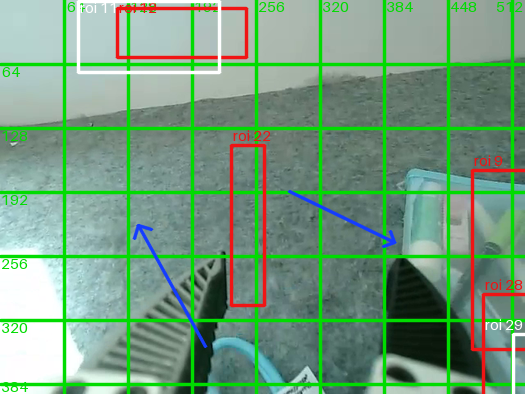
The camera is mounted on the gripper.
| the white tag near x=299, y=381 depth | 217 mm |
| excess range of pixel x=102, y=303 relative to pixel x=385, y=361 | 202 mm |
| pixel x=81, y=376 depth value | 73 mm |
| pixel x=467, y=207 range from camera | 288 mm |
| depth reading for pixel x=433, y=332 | 84 mm |
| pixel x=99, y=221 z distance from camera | 340 mm |
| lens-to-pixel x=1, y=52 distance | 458 mm |
